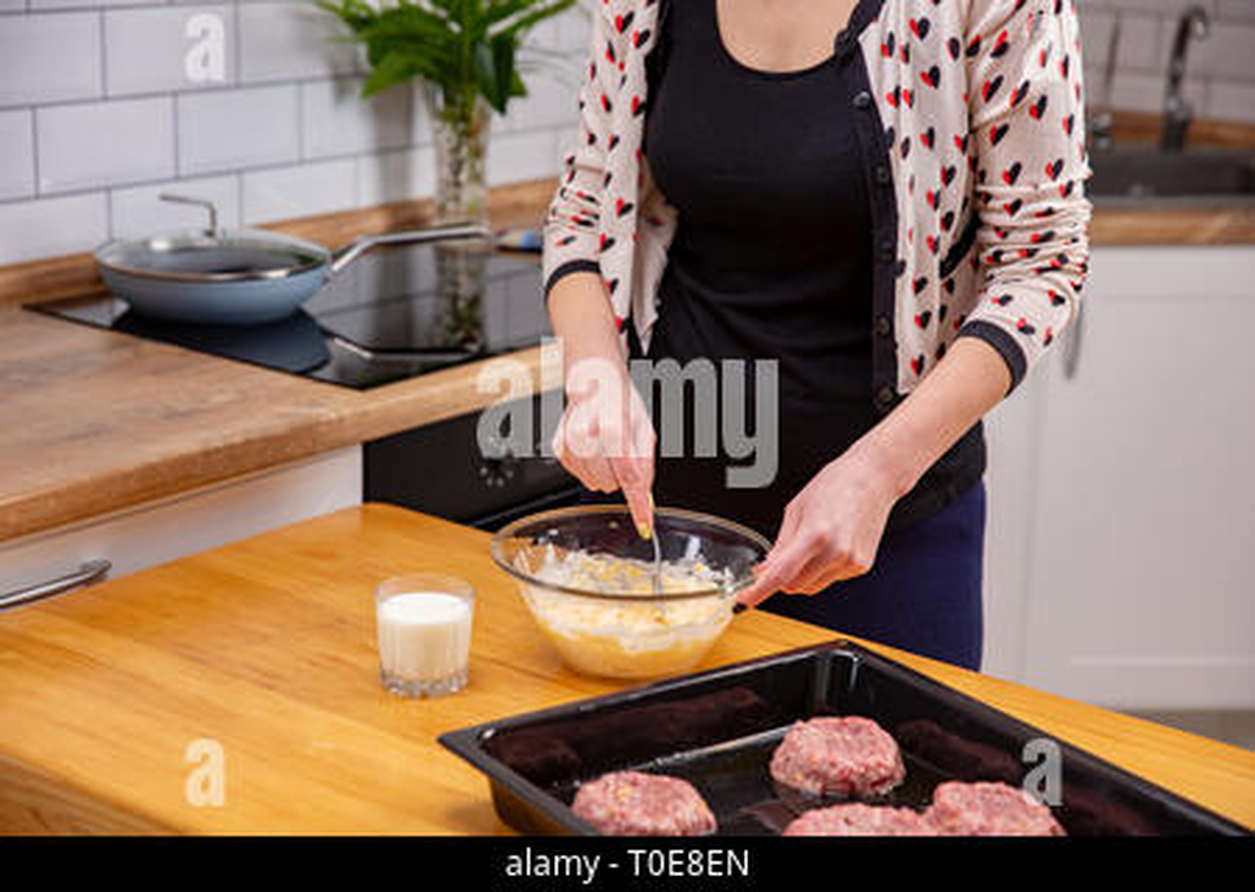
- longest dimension the frying pan at (x=235, y=268)
- 0.39 m
- Length of the raw meat patty at (x=860, y=823) (longest side)?
- 0.09 m
- Tell me the actual length of the glass mixing bowl at (x=617, y=583).
- 0.18 m
- How wide is the glass of milk at (x=425, y=634) where the fingers would close on it?
- 0.08 m
- What is the real-world size of the black glass stove top at (x=369, y=316) at its longest?
- 0.53 m
